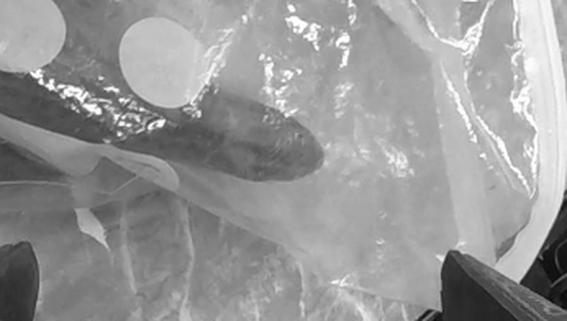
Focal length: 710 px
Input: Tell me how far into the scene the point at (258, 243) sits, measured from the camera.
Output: 313mm
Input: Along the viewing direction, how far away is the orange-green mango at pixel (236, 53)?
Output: 222mm
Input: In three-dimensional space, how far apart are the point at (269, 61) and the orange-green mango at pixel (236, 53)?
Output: 14mm
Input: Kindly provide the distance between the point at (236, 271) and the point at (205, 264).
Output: 15mm
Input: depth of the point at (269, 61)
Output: 232mm
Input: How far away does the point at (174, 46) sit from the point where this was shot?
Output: 211mm
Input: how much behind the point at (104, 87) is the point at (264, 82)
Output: 32mm
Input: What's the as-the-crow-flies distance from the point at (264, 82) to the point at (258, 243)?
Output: 105mm
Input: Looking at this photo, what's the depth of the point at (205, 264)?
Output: 295mm
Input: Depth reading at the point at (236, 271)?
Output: 303mm
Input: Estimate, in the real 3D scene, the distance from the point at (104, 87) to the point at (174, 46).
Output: 27mm
